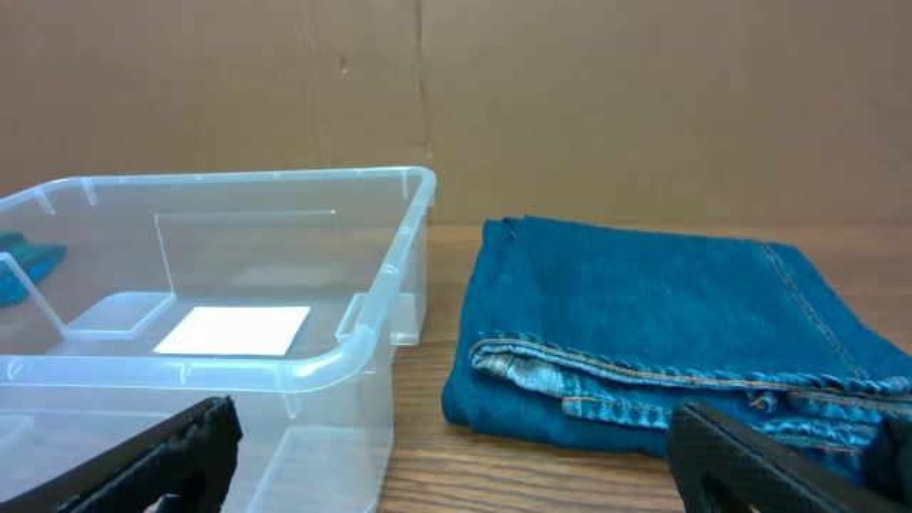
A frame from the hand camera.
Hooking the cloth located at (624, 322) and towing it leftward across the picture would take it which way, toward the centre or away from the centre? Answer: toward the centre
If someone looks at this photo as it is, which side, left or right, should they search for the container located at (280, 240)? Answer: left
